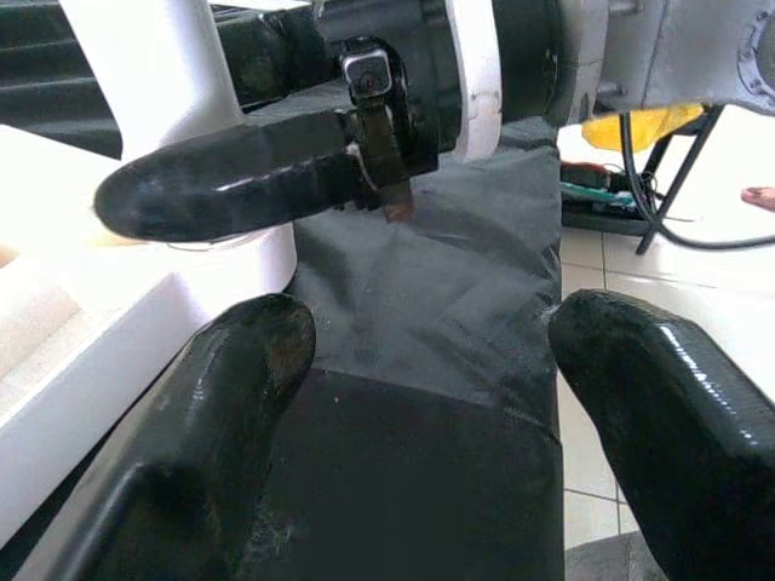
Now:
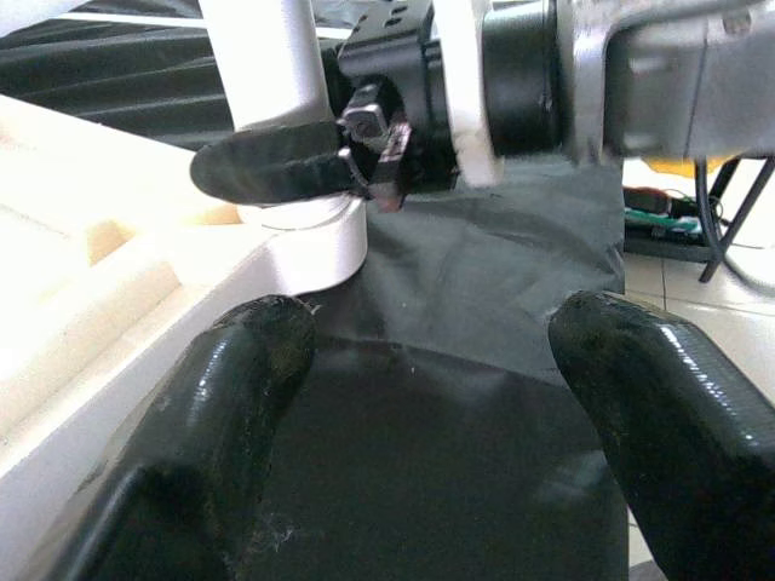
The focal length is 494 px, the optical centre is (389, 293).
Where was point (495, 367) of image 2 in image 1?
[424, 390]
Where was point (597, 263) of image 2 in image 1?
[533, 266]
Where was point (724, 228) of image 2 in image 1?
[659, 202]
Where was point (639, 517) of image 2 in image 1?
on the gripper
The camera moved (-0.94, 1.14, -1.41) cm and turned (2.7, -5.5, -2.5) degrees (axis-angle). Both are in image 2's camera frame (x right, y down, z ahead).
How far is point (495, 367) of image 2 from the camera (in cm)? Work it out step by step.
Match in image 1: (424, 390)
Lens distortion: small
Without the rotation = (424, 390) rotated by (-2.7, 5.5, 2.5) degrees = (468, 418)
Disparity in y = 418 - 367 = 51 px
Pixels from centre = 418 - 293 = 125 px
Depth = (focal length * move down - pixels from centre * move ahead) / disparity = (494 * 1.14 - 125 * (-1.41)) / 51 = (563.16 - (-176.25)) / 51 = 739.41 / 51 = 14.5 cm
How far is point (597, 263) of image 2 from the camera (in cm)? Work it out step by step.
Match in image 1: (533, 266)
Lens distortion: small
Without the rotation = (533, 266) rotated by (-2.7, 5.5, 2.5) degrees = (586, 296)
Disparity in y = 296 - 263 = 33 px
Pixels from centre = 296 - 293 = 3 px
Depth = (focal length * move down - pixels from centre * move ahead) / disparity = (494 * 1.14 - 3 * (-1.41)) / 33 = (563.16 - (-4.23)) / 33 = 567.39 / 33 = 17.2 cm
